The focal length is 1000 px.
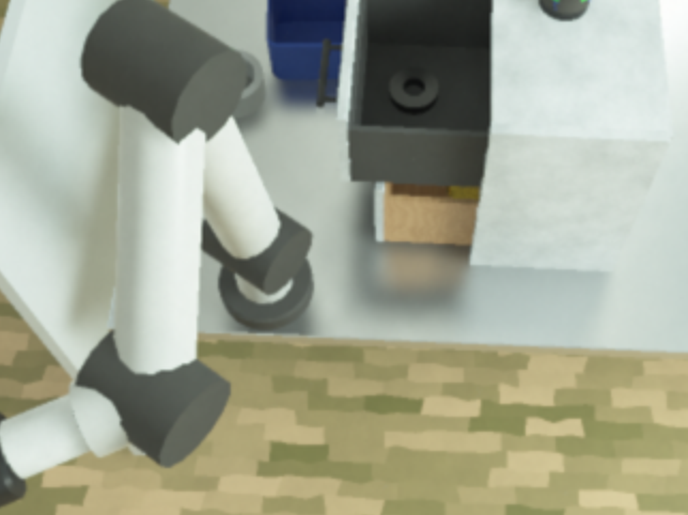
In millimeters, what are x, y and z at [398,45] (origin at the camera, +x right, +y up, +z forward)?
(79, 308, 1452)

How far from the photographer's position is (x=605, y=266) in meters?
1.47

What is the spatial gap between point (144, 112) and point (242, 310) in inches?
21.99

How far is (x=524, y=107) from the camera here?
1.20 metres

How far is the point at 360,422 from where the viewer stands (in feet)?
6.76

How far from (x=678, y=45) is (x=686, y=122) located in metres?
0.16

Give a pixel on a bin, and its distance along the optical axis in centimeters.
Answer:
[304,26], 170.8 centimeters

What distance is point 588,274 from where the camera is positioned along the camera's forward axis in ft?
4.86

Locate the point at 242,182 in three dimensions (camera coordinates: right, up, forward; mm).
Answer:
(-113, 84, 1130)

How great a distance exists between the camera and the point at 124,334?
38.39 inches

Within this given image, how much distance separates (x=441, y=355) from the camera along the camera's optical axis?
2.12m

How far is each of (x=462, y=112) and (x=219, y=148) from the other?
0.47 metres

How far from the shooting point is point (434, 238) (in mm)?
1483

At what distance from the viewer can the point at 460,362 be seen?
2111 mm
